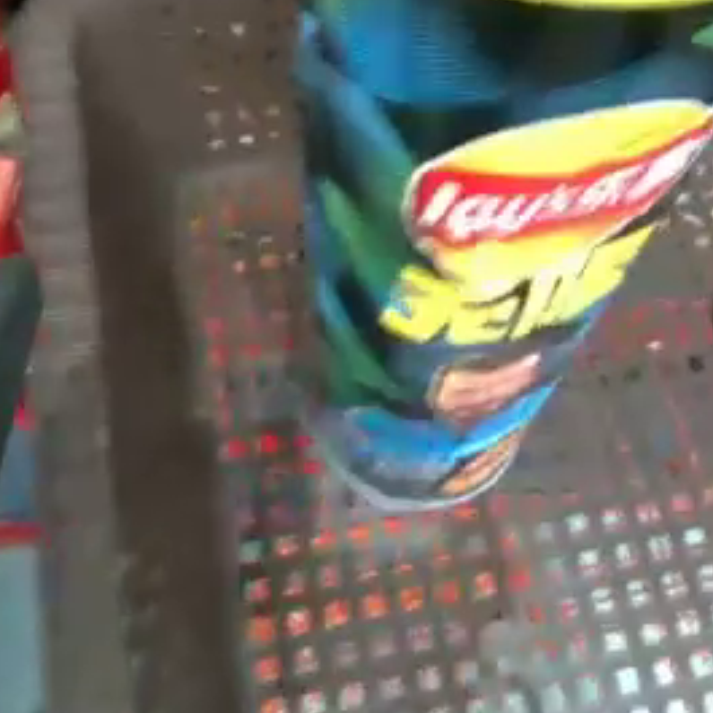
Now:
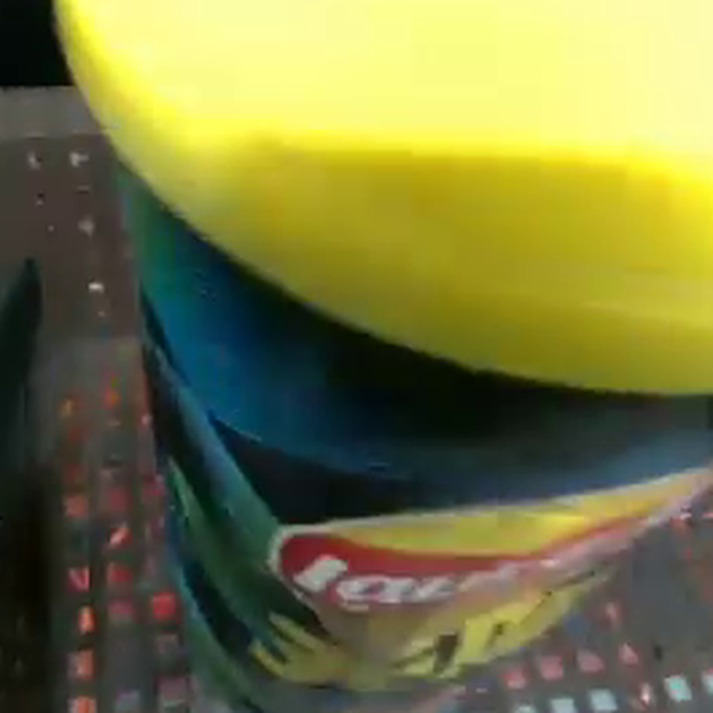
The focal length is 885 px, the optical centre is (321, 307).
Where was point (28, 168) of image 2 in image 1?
[158, 18]
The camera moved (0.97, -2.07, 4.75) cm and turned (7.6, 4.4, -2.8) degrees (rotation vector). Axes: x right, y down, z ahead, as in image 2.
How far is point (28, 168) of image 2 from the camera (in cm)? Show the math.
In image 1: (158, 18)
Lens distortion: small
With the camera's turn undone = (158, 18) rotated by (-7.6, -4.4, 2.8) degrees = (105, 131)
Parallax in x = 105 - 28 = 77 px
Pixels from centre = 105 - 321 = -216 px
Depth = (focal length * move right - pixels from centre * move ahead) / parallax = (885 * 0.97 - (-216) * 4.75) / 77 = (858.45 - (-1026)) / 77 = 1884.45 / 77 = 24.5 cm
